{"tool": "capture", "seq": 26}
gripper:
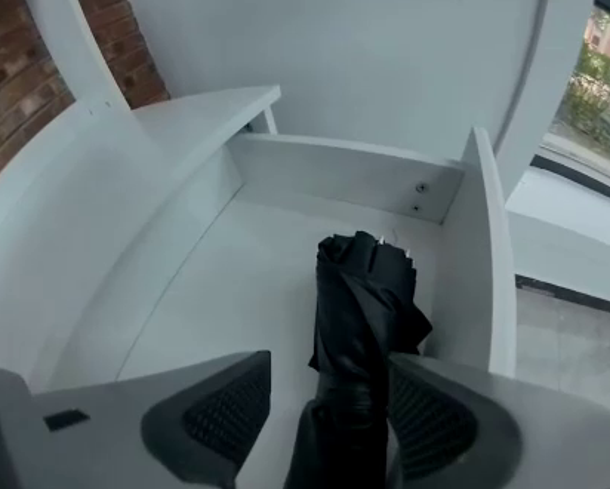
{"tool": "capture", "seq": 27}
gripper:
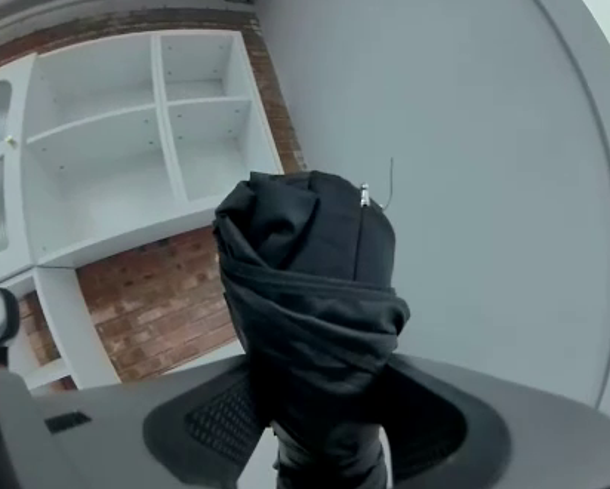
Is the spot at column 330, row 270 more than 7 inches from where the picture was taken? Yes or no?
No

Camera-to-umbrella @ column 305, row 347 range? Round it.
3 inches

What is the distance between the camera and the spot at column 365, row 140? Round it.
28 inches

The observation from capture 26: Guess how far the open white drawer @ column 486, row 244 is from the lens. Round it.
4 inches

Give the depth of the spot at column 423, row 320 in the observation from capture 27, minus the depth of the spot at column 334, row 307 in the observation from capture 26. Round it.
24 inches

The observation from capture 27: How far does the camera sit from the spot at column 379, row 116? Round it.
25 inches

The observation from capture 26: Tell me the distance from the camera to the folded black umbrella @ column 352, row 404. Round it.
4 inches

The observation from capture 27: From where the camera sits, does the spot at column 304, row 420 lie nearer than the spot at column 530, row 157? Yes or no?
Yes

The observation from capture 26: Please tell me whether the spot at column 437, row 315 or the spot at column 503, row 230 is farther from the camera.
The spot at column 437, row 315

